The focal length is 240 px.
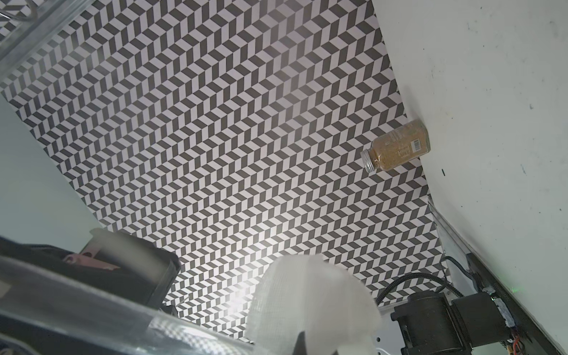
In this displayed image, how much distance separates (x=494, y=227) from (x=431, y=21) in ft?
0.767

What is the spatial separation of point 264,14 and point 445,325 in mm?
618

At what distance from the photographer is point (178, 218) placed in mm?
751

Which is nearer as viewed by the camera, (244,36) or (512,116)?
(512,116)

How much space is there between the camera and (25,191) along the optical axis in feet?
2.311

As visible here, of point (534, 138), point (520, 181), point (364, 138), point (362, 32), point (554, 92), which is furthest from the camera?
point (364, 138)

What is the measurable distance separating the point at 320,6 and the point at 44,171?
85.4cm

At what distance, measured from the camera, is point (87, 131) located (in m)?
0.717

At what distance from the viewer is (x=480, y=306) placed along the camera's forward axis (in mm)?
306

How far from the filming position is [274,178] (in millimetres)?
653

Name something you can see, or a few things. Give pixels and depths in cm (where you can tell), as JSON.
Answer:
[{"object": "spice jar", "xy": [398, 149], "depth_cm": 40.8}, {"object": "white tissue", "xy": [309, 303]}]

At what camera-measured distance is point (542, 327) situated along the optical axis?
236mm

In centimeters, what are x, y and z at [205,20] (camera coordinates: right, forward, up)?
(-16.7, 56.8, 31.5)

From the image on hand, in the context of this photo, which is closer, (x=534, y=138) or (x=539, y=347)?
(x=534, y=138)

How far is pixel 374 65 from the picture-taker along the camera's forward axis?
530 mm

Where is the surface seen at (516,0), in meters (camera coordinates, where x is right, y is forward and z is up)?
(0.136, 0.140, 0.097)

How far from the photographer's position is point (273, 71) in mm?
574

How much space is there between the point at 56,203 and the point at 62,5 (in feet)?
1.560
